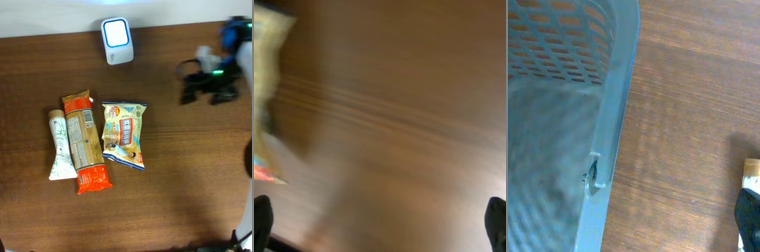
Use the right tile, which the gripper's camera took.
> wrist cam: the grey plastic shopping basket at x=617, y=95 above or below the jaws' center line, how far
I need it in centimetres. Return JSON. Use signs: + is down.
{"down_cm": -1.9}
